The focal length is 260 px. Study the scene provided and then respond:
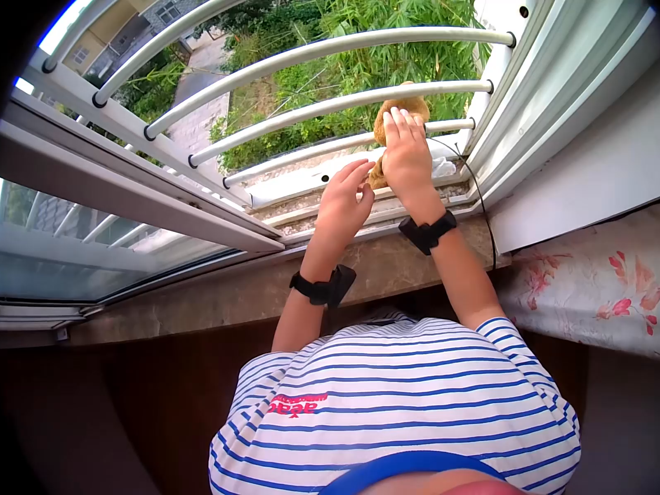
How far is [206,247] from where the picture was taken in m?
0.491

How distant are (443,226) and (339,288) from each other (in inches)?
7.35

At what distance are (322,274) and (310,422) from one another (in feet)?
0.702

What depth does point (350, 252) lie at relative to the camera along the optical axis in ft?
1.585

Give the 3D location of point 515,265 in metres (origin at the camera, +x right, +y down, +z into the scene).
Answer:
(0.438, 0.035, 0.487)

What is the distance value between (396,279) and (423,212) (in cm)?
16.0

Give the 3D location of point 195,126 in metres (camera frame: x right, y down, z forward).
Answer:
(-4.313, -3.821, 6.535)

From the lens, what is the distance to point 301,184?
51.9 centimetres

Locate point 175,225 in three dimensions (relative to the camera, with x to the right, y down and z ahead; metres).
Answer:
(-0.185, -0.029, 0.262)

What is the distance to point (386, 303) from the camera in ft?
3.419

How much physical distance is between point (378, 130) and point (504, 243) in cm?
30.8

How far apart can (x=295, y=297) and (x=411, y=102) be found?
1.270ft

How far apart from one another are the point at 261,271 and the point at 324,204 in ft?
0.783

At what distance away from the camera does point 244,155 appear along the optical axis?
5.603 m

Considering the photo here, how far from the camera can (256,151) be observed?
17.990ft

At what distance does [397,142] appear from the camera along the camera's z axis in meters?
0.338

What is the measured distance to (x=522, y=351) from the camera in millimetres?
223

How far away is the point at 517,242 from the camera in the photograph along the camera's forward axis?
0.360 m
